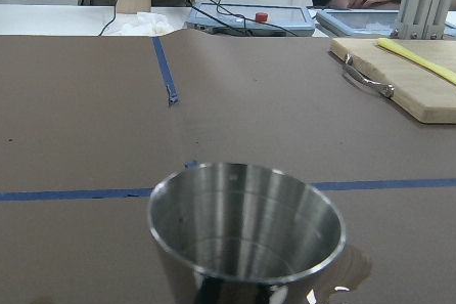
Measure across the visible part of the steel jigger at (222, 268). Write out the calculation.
Actual span: about 3.8 cm
Edges: (165, 268), (327, 268)
Apparent span = 327 - 165 = 162 px
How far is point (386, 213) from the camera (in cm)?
32.2
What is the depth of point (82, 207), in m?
0.316
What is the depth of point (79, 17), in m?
1.202
